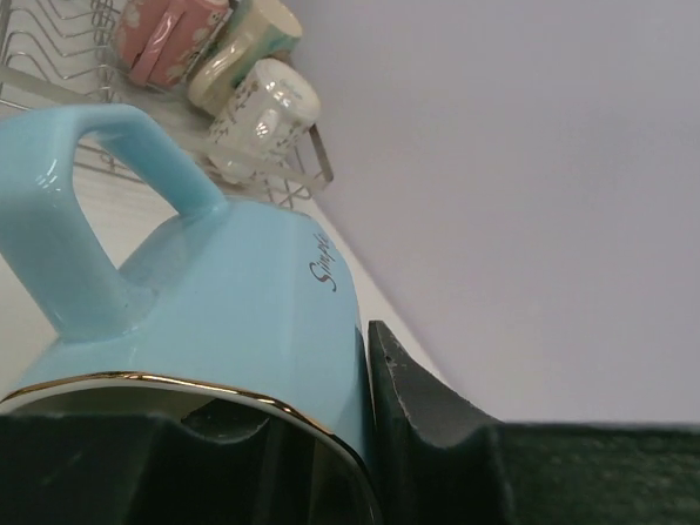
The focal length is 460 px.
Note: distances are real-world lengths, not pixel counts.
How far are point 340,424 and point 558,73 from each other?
534 mm

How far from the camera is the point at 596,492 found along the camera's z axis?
3.1 centimetres

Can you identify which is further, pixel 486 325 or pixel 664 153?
pixel 486 325

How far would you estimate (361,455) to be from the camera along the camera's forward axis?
8.7 centimetres

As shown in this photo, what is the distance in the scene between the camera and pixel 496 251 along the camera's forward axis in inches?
23.28

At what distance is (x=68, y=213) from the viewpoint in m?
0.073

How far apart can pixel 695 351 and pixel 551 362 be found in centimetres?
15.7

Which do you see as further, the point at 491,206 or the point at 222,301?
the point at 491,206

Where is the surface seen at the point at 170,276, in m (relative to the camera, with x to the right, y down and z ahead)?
(-0.039, 0.003, 0.101)

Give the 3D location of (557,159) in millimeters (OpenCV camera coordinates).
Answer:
(239, -119, 528)

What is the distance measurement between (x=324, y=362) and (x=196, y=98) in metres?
0.532

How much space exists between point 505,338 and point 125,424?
0.632 m

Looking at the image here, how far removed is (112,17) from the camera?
0.596 metres

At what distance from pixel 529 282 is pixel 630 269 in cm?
11.3

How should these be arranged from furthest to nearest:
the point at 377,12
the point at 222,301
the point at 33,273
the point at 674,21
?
the point at 377,12 → the point at 674,21 → the point at 222,301 → the point at 33,273

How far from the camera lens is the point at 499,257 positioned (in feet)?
1.937

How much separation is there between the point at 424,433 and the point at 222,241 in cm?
7.3

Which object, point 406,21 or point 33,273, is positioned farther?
point 406,21

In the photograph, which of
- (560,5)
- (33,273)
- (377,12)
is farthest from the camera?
(377,12)

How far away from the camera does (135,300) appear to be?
0.087 m

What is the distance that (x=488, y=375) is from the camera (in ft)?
2.110

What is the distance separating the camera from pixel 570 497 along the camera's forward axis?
30 mm

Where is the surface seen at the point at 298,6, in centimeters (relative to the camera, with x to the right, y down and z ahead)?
(-7.0, -35.0, 63.2)
